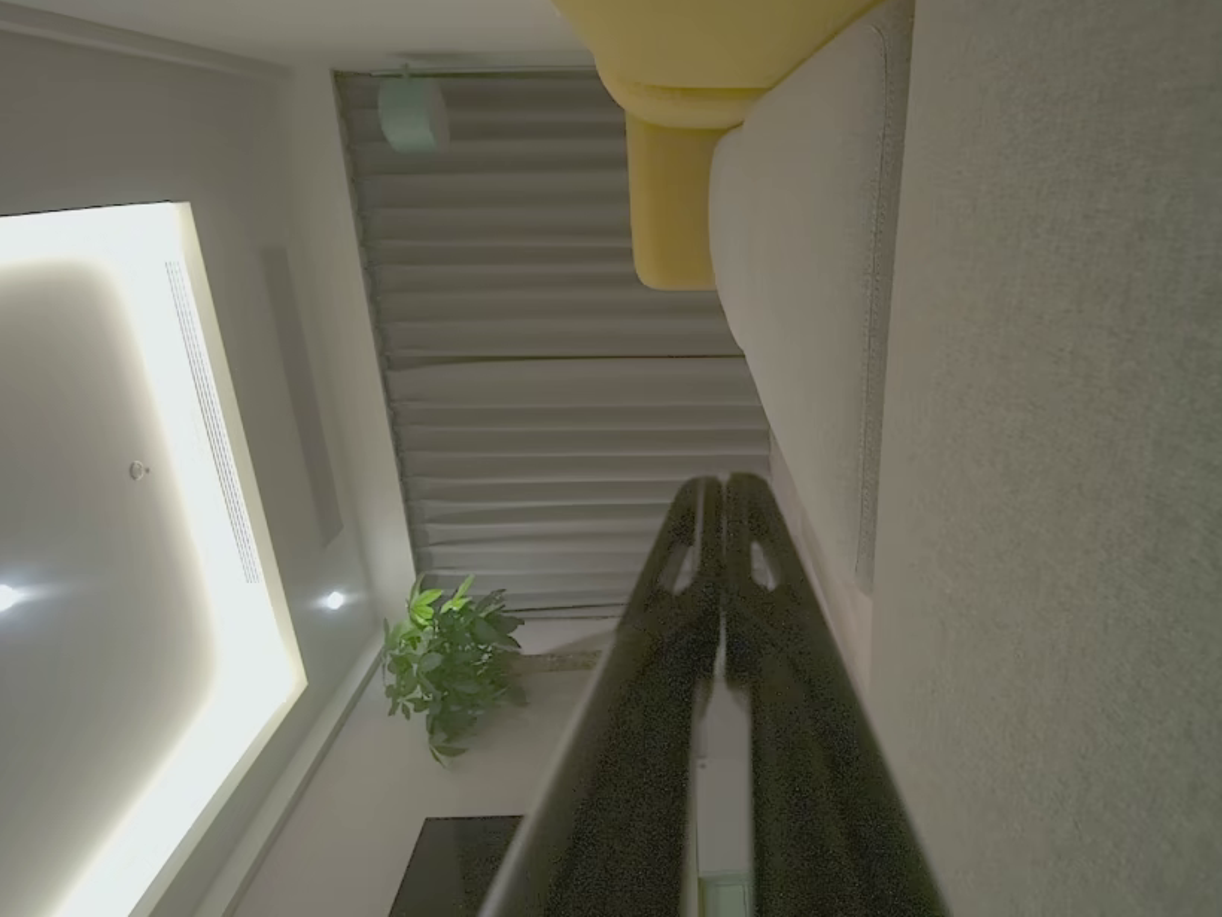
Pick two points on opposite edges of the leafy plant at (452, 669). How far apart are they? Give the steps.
Actual size ≈ 60.4 cm
Opposite edges: (385, 674), (514, 666)
Apparent size = √((514 − 385)² + (674 − 666)²) = 129 px
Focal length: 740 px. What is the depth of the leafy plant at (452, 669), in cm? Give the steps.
Depth = focal length × actual size ÷ apparent size = 740 × 60.4 ÷ 129 = 346.5 cm
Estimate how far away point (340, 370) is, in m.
3.863
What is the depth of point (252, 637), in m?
3.216
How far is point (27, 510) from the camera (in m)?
2.158
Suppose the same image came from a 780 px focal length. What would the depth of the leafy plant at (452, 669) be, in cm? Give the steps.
Depth = focal length × actual size ÷ apparent size = 780 × 60.4 ÷ 129 = 365.2 cm
